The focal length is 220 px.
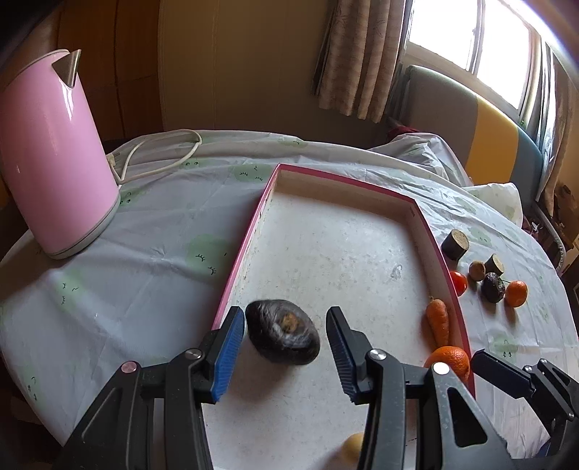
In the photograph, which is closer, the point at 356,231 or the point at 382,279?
the point at 382,279

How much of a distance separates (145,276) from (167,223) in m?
0.07

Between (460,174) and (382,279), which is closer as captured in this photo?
(382,279)

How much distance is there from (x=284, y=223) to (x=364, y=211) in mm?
109

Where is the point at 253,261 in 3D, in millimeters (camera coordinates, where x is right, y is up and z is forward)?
(-26, -8, 188)

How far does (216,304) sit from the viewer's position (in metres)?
0.16

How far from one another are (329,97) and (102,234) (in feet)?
3.36

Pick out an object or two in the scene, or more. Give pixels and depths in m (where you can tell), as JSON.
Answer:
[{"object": "orange", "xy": [450, 360]}, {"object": "carrot", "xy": [438, 321], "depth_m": 0.150}, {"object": "pale yellow fruit", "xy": [353, 446]}, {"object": "pink-rimmed tray", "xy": [241, 250], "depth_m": 0.157}, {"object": "pink kettle", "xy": [54, 159]}, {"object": "table", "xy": [144, 253], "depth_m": 0.187}]

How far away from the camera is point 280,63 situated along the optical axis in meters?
0.85

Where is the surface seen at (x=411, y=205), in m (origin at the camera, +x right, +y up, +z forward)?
(0.167, 0.061, 0.253)

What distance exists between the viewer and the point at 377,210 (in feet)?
0.86

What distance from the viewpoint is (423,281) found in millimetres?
197

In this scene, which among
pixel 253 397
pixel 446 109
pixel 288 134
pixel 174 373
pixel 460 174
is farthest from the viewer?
pixel 288 134

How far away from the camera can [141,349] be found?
12.6cm

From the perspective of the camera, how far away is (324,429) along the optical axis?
0.10 meters

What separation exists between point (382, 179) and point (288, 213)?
0.638 ft

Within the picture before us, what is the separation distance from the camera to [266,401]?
4.55 inches

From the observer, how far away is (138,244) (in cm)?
19.4
